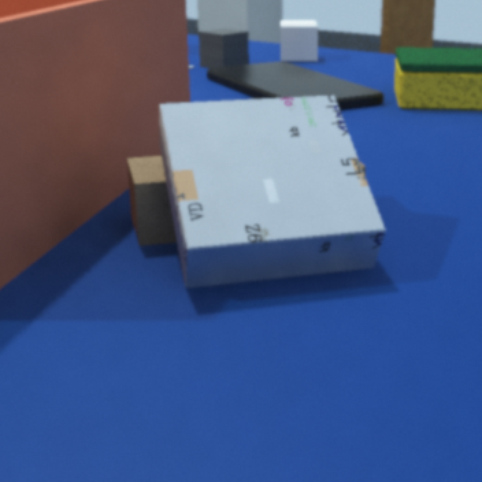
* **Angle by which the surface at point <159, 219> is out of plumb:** 0°
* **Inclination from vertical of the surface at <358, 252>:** 30°
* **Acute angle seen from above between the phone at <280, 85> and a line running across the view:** 64°
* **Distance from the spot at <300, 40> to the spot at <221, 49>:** 8 cm
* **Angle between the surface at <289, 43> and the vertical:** 0°
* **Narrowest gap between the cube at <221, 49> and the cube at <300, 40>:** 3 cm
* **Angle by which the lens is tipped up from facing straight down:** 69°
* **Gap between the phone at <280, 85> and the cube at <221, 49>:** 2 cm
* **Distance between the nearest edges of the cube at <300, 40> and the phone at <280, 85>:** 4 cm
